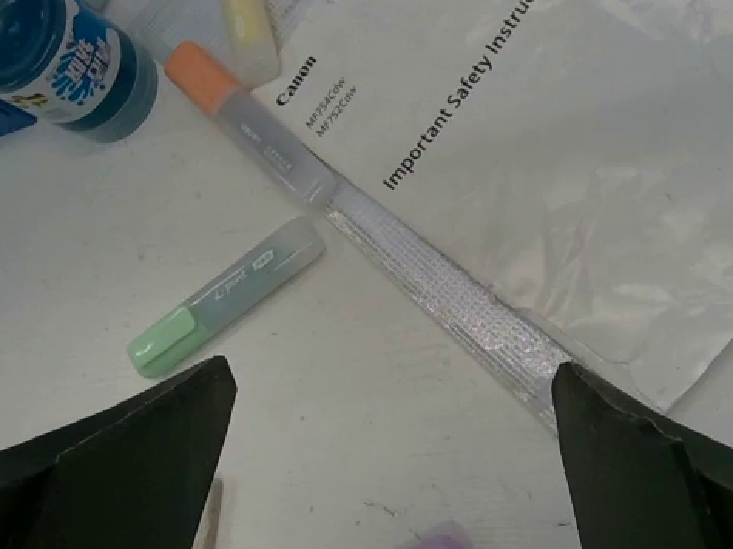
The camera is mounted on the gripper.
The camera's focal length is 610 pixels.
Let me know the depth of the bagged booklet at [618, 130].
It's roughly 26 cm from the lens.
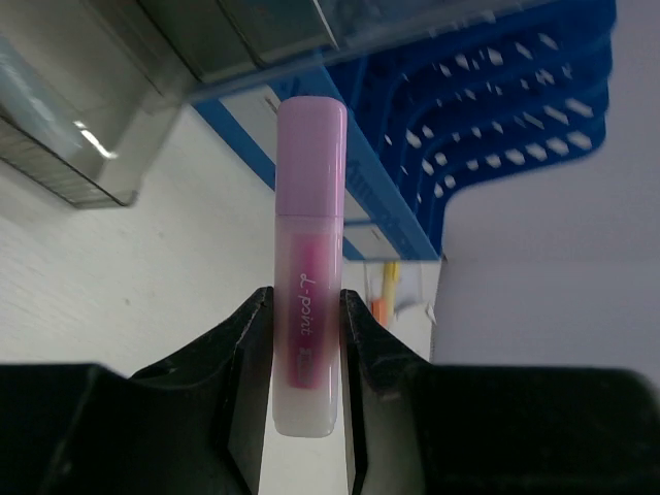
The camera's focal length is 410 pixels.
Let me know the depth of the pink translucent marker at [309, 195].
It's roughly 13 cm from the lens.
